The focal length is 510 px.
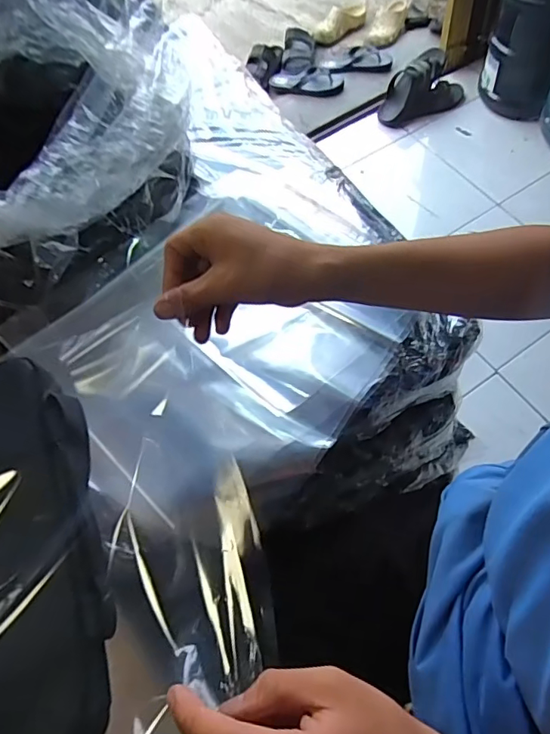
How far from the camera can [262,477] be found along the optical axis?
0.52m

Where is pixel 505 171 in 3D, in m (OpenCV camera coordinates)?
(0.712, -0.583, 1.471)

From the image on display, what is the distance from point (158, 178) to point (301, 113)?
129.3cm

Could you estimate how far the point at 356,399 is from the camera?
525mm

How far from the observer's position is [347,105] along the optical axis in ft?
5.79

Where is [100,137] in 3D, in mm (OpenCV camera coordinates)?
(-174, -240, 591)

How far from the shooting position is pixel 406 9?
193.8 cm

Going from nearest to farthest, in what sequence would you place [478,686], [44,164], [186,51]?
[478,686], [44,164], [186,51]

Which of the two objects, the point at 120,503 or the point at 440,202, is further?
the point at 440,202

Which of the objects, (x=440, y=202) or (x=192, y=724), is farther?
(x=440, y=202)

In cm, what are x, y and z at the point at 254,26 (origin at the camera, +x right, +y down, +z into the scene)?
(-4.7, -140.6, 224.5)

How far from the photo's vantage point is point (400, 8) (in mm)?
1927

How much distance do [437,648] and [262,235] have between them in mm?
359

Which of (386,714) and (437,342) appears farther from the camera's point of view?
(437,342)

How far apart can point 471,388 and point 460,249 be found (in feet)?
2.84

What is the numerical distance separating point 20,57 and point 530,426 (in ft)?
3.75

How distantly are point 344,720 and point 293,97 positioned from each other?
1915mm

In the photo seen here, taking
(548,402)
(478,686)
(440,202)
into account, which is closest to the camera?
(478,686)

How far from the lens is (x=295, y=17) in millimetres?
2220

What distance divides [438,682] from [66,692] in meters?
0.28

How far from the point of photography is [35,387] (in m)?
0.38

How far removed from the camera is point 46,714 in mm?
279

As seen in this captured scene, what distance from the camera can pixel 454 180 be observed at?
150.5 centimetres
